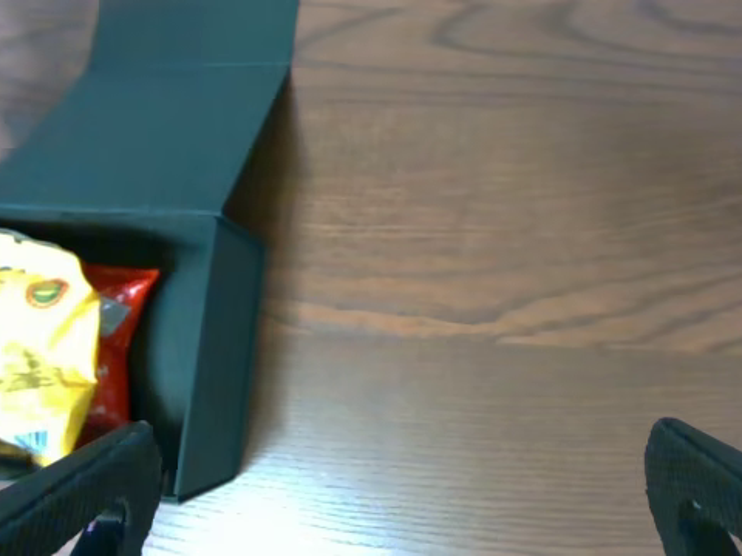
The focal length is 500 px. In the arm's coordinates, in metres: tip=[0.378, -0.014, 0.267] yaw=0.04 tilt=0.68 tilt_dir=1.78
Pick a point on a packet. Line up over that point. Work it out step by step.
Packet: at (34, 379)
Going straight down, the gripper lands at: (448, 413)
Offset right in the picture ~ -0.274 m
Offset up in the picture ~ 0.021 m
Picture right, in the arm's axes = (cos(yaw), sin(yaw)) = (cos(0.04), sin(0.04)) = (0.999, 0.040)
Picture up, in the arm's axes = (-sin(yaw), cos(yaw)) = (-0.040, 0.999)
Move = offset right * picture right + offset up * picture up = -0.274 * (0.999, 0.040) + 0.021 * (-0.040, 0.999) = (-0.275, 0.010) m
Target = tip + move = (0.378, -0.014) + (-0.275, 0.010) = (0.103, -0.004) m
Length of the move = sqrt((-0.275)**2 + 0.010**2) = 0.275 m
Lined up before the move (within 0.02 m)? 0.275 >= 0.02, so no
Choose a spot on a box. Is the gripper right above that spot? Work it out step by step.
Box: at (113, 186)
Going straight down, the gripper lands at: (448, 413)
Offset right in the picture ~ -0.229 m
Offset up in the picture ~ 0.154 m
Picture right, in the arm's axes = (cos(yaw), sin(yaw)) = (cos(0.04), sin(0.04)) = (0.999, 0.040)
Picture up, in the arm's axes = (-sin(yaw), cos(yaw)) = (-0.040, 0.999)
Move = offset right * picture right + offset up * picture up = -0.229 * (0.999, 0.040) + 0.154 * (-0.040, 0.999) = (-0.235, 0.145) m
Target = tip + move = (0.378, -0.014) + (-0.235, 0.145) = (0.143, 0.131) m
Length of the move = sqrt((-0.235)**2 + 0.145**2) = 0.276 m
Lined up (within 0.02 m)? 0.276 >= 0.02, so no
